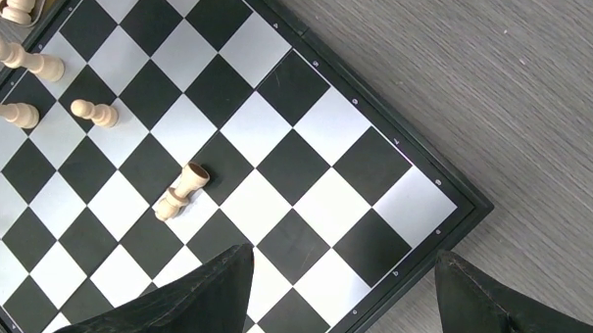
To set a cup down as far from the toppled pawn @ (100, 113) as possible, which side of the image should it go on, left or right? Right
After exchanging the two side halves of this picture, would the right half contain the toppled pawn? Yes
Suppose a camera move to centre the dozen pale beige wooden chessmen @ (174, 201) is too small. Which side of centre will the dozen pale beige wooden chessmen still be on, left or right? Left
